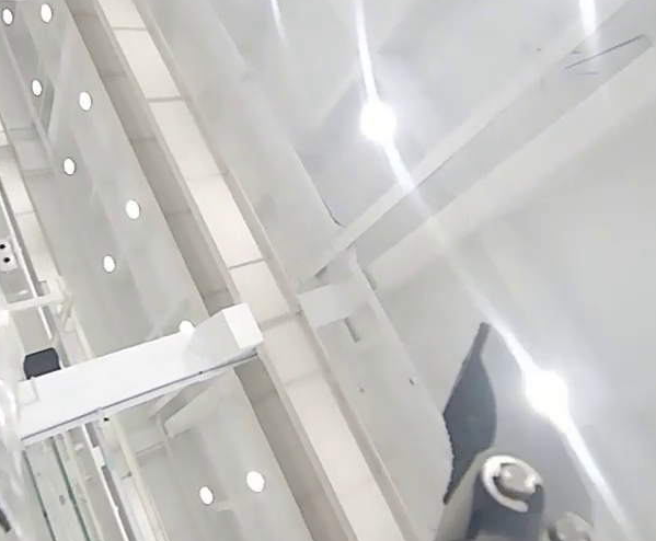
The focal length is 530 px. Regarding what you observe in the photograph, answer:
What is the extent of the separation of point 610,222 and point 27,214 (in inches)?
272.13

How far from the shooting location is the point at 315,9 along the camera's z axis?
5239mm

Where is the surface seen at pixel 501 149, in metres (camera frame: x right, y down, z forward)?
(1.352, -0.958, 4.590)

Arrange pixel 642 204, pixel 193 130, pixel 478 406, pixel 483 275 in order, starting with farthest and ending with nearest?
pixel 193 130, pixel 483 275, pixel 642 204, pixel 478 406

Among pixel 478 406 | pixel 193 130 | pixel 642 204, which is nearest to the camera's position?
pixel 478 406

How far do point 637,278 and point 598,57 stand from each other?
1571mm

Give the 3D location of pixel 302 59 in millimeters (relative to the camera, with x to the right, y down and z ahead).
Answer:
(-253, -2124, 5446)

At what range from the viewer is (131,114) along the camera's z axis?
262.56 inches

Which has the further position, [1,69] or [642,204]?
[1,69]

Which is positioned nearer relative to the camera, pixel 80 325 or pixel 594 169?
pixel 594 169

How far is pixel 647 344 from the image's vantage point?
4.19 meters

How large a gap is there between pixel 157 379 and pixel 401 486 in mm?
2746

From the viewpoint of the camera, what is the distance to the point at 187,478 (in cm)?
691.1

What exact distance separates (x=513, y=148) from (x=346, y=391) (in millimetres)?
2798

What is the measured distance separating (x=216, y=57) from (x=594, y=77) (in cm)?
381.6

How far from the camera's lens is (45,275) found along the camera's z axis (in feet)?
22.61

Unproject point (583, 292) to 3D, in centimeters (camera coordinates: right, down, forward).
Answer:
(190.0, 18.1, 439.2)

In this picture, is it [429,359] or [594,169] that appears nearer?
[594,169]

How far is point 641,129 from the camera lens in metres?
3.96

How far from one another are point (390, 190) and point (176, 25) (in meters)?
3.48

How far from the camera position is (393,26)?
4.80 m

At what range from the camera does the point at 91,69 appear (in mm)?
6727

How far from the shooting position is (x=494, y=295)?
189.17 inches
